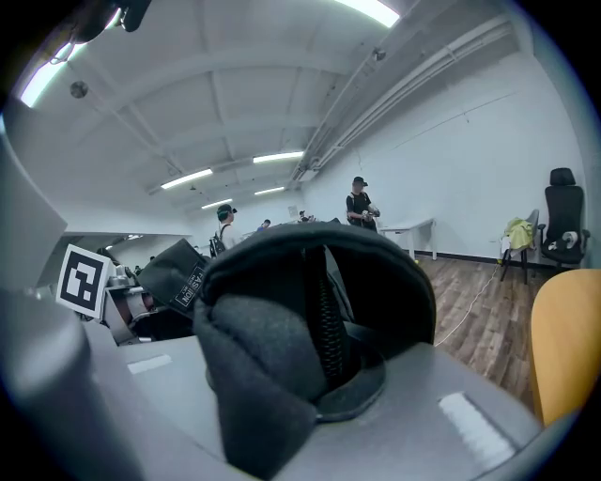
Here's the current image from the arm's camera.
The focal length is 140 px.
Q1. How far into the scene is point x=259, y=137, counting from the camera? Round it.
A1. 3.28 m

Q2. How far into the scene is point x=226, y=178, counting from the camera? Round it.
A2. 4.63 m

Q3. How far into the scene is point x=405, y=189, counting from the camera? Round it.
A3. 2.39 m

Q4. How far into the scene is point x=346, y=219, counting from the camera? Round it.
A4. 4.55 m

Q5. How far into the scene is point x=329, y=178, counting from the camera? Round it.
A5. 4.78 m

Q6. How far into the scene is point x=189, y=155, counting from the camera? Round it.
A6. 2.83 m

